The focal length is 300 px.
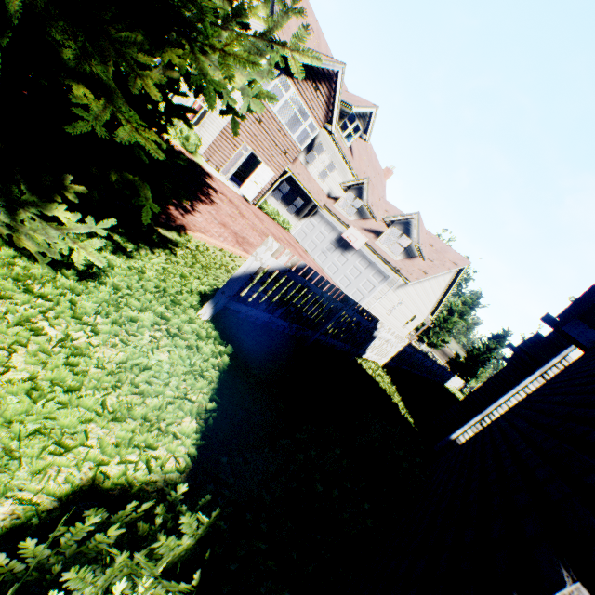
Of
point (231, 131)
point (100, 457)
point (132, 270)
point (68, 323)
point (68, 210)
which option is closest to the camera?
point (100, 457)

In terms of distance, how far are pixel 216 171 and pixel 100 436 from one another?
56.9 ft

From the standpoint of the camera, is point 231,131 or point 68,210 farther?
point 231,131

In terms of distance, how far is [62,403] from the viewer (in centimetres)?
216

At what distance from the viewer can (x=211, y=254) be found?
7711 millimetres

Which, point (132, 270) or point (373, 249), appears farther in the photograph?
point (373, 249)

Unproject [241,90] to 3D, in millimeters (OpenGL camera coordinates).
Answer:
(-572, 2102, -3023)

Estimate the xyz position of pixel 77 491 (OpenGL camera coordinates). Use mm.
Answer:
(-1335, -1177, -1807)

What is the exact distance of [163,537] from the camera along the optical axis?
1344 millimetres

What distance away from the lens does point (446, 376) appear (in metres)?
25.5

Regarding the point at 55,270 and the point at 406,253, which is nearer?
the point at 55,270

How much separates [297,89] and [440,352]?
67.6 m

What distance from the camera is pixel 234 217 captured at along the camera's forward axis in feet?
41.2

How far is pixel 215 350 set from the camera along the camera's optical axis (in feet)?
11.8

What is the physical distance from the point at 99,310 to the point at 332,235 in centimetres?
2064

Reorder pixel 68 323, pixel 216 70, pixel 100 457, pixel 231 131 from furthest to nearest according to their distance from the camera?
pixel 231 131 → pixel 216 70 → pixel 68 323 → pixel 100 457

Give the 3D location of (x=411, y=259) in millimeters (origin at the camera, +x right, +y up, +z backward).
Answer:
(7704, 2547, -20125)

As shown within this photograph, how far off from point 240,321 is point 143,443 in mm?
2415

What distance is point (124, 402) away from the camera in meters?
2.38

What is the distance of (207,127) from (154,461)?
1822 centimetres

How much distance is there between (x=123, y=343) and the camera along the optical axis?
113 inches

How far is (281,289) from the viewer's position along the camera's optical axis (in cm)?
448

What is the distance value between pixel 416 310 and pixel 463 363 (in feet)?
105
